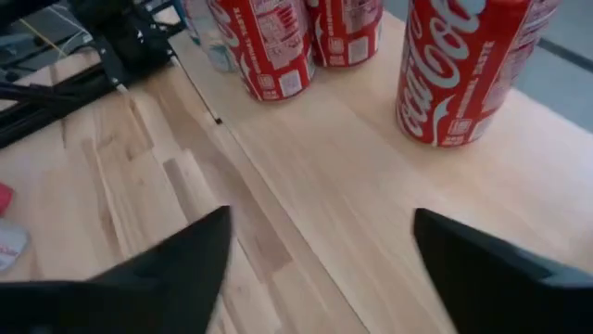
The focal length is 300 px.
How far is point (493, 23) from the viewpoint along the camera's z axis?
0.414 ft

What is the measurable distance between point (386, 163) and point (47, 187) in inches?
19.90

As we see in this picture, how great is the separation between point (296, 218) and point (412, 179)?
0.270 feet

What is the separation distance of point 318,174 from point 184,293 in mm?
154

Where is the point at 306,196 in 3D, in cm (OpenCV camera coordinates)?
(0.3, 2.0, 20.9)

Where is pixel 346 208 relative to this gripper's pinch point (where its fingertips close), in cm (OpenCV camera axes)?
(1.9, 0.9, 9.1)

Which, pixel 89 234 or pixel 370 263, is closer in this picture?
pixel 370 263

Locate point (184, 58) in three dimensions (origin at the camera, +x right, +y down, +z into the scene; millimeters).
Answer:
(-123, -114, 315)

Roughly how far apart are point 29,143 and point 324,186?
1.875ft

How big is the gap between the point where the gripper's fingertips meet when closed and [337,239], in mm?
87

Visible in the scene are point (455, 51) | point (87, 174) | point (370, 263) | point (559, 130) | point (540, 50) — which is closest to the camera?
point (455, 51)

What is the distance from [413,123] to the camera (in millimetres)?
201

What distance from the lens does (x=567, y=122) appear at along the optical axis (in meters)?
0.20

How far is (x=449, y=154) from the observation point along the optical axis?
207mm

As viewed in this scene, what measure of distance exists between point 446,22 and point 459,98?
1.82 inches

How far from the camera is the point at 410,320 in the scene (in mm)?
162

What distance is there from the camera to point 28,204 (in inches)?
17.25

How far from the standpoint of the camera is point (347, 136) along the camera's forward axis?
22.8cm

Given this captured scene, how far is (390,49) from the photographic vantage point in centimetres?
26.7

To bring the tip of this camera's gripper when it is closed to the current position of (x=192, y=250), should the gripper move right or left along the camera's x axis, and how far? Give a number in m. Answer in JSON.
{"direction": "left", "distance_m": 0.037}

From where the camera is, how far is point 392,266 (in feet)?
0.58

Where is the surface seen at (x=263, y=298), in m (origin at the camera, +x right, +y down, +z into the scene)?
(-0.041, 0.140, 0.320)

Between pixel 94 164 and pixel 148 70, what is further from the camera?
pixel 148 70

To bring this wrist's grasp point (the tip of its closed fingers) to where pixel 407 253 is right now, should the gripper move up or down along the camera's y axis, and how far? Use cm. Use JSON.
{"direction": "down", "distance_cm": 3.3}

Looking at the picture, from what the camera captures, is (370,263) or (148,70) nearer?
(370,263)

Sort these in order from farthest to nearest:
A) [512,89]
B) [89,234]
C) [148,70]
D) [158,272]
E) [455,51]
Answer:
[148,70] → [89,234] → [512,89] → [455,51] → [158,272]

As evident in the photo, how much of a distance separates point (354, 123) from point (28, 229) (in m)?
0.48
